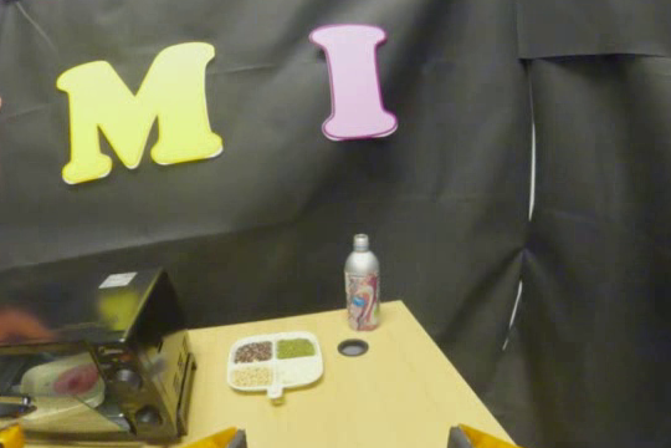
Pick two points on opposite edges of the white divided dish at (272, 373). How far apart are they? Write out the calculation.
True size ≈ 15.8 cm
Edge pixels: (227, 371), (322, 361)
Size in pixels = √((322 - 227)² + (371 - 361)²) = 96 px
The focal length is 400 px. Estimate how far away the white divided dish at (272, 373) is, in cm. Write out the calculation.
Depth = focal length × true size / size in pixels = 400 × 15.8 / 96 = 65.8 cm
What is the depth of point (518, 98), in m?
0.752
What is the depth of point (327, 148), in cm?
73.4
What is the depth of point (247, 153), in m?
0.710
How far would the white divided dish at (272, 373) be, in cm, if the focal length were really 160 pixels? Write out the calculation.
Depth = focal length × true size / size in pixels = 160 × 15.8 / 96 = 26.3 cm
